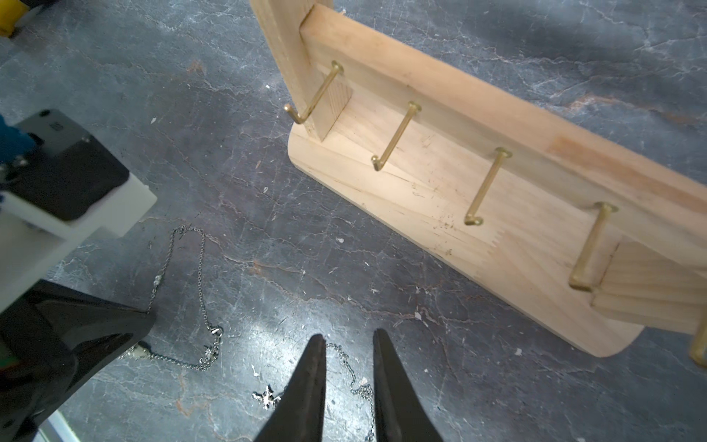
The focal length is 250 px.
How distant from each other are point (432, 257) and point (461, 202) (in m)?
0.042

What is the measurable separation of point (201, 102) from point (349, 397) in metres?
0.254

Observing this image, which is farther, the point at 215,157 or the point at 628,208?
the point at 215,157

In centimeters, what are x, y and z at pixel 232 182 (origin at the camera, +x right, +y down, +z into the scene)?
(-9.6, -2.5, 20.5)

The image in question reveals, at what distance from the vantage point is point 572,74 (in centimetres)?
19.2

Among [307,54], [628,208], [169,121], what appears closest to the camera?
[628,208]

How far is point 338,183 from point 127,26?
0.274 m

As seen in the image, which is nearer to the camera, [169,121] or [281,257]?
[281,257]

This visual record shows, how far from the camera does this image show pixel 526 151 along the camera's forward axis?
0.099 meters

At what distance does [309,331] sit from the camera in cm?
17.7

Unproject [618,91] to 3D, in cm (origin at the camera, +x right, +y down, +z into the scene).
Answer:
(20.5, -8.6, 18.6)

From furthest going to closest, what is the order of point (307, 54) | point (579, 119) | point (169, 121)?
point (169, 121) → point (579, 119) → point (307, 54)

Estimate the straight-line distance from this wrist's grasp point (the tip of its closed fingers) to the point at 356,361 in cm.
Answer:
8.8

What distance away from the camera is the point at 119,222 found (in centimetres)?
12.3

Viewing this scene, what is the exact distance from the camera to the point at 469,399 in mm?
160

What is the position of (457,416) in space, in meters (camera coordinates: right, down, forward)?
(0.071, 0.121, 0.159)

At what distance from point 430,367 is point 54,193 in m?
0.212

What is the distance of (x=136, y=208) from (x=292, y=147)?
4.02 inches

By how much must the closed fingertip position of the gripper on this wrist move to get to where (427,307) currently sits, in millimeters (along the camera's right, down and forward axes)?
(55, 10, 77)

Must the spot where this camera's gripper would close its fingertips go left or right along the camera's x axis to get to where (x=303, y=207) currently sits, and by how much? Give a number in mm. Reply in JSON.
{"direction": "left", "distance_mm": 35}

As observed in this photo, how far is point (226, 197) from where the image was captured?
8.00 inches

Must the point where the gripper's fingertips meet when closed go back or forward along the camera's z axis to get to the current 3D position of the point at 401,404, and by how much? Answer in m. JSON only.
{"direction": "back", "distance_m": 0.032}

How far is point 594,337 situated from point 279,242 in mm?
218

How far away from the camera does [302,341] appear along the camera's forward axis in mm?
177

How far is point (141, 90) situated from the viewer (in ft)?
0.763

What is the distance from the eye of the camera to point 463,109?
99 mm

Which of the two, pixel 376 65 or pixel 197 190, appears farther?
pixel 197 190
